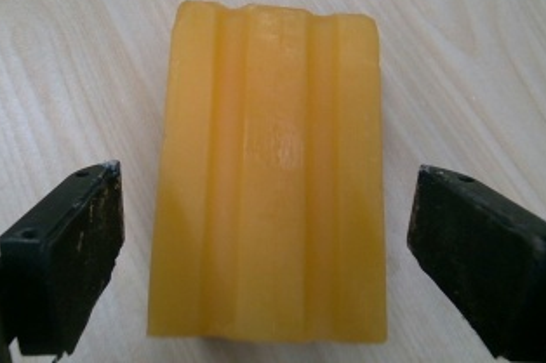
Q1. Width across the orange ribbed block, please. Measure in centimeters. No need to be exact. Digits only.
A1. 7

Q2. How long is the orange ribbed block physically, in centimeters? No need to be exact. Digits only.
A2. 11

